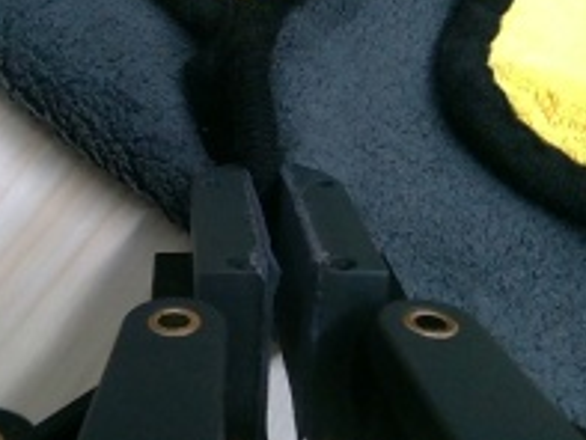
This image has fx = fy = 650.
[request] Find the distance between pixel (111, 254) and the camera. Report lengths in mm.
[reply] About 111 mm.
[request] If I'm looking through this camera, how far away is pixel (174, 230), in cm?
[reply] About 10.0 cm.
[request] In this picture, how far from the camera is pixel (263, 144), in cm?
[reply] About 10.5 cm.
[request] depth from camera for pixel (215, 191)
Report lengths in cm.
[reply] About 9.2 cm.
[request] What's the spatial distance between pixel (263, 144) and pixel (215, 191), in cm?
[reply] About 1.7 cm.
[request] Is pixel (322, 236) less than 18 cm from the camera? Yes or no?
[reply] Yes.
